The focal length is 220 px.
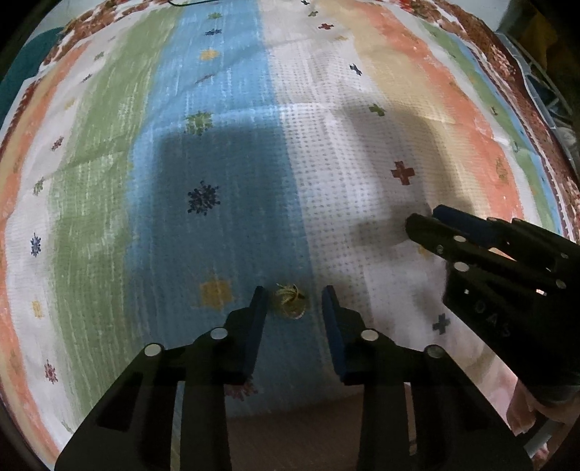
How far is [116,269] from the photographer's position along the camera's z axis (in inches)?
4.34

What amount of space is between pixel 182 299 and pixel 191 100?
14.9 cm

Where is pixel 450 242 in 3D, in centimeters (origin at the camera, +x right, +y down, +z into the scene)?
(8.3, 0.2, 9.8)

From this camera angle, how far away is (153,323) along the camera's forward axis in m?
0.108

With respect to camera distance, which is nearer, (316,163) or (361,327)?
(361,327)

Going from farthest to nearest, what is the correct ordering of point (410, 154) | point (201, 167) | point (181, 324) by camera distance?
1. point (410, 154)
2. point (201, 167)
3. point (181, 324)

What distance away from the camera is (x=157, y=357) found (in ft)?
0.197

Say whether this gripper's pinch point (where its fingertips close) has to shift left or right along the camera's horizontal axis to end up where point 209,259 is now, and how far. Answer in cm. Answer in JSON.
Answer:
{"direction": "left", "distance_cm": 4.9}

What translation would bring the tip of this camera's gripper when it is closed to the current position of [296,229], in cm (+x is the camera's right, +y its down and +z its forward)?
(0.2, -4.0, 0.0)

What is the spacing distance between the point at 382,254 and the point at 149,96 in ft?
0.761

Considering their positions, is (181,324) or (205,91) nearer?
(181,324)

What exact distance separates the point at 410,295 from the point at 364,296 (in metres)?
0.035

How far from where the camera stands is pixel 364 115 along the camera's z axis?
153 millimetres

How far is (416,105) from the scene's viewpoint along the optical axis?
6.66 inches

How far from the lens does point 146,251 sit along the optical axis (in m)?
0.117

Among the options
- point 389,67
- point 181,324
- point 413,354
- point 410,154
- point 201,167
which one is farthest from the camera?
point 389,67

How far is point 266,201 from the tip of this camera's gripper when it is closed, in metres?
0.060

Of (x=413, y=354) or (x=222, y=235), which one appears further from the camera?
(x=222, y=235)

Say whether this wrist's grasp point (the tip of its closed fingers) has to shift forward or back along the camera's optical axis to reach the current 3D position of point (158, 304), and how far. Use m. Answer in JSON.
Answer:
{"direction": "back", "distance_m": 0.019}

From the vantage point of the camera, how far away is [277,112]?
0.144m

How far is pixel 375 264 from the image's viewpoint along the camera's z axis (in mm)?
131

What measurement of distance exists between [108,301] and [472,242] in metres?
0.219

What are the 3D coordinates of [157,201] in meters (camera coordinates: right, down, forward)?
(-0.089, -0.024, 0.124)

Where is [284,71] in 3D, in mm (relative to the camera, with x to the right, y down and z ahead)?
(-8, -145, 153)

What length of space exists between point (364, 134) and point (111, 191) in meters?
0.193

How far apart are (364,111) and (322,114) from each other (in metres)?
0.038

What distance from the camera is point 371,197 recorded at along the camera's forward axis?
140 millimetres
